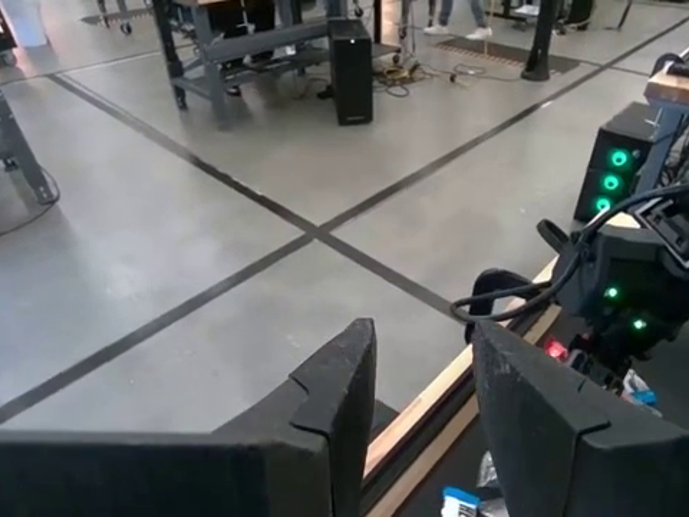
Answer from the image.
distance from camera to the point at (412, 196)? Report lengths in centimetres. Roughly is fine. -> Close to 255 centimetres.
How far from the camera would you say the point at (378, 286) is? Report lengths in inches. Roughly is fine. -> I'd estimate 78 inches.
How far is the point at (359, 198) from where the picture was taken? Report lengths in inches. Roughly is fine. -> Roughly 101 inches.
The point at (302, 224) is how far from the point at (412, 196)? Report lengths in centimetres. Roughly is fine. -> Around 64 centimetres.
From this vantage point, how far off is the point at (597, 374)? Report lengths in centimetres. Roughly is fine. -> Approximately 40 centimetres.
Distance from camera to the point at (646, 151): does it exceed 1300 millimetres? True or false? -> true
